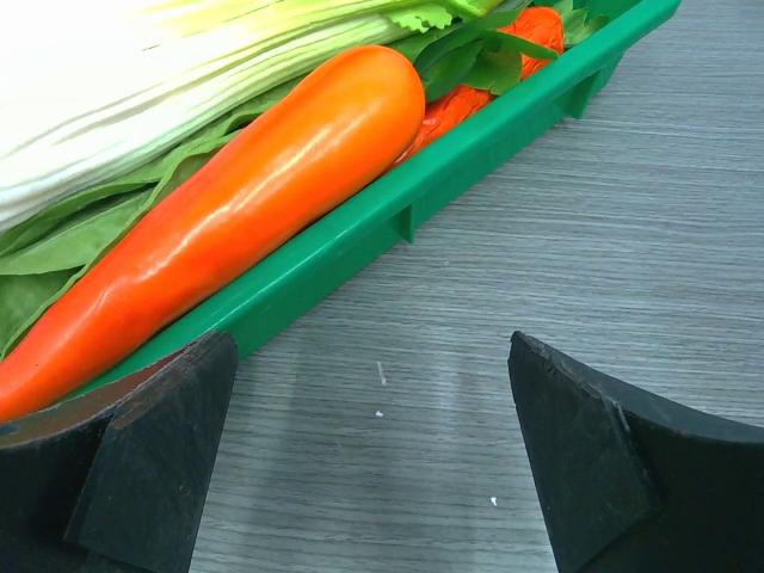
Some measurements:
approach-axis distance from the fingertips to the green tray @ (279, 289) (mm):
17
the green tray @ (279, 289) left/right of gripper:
left
